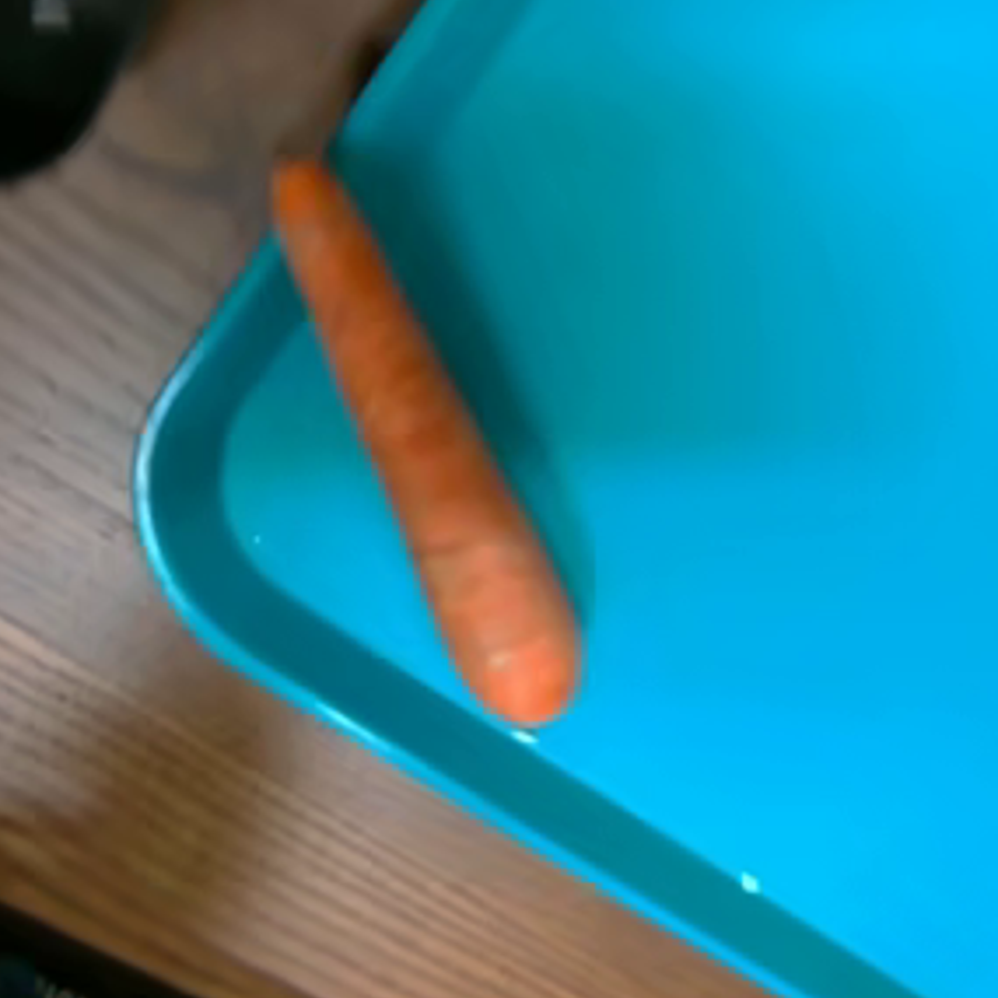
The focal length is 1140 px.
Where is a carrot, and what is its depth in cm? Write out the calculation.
Position in the image: (506, 621)
Opposite edges: (316, 163), (546, 720)
Size in pixels = sqrt((546 - 316)^2 + (720 - 163)^2) = 603 px
Actual size ≈ 11.9 cm
Depth = focal length * actual size / size in pixels = 1140 * 11.9 / 603 = 22.5 cm
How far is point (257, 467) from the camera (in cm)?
24.4
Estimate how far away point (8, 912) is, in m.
0.312
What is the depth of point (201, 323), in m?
0.231
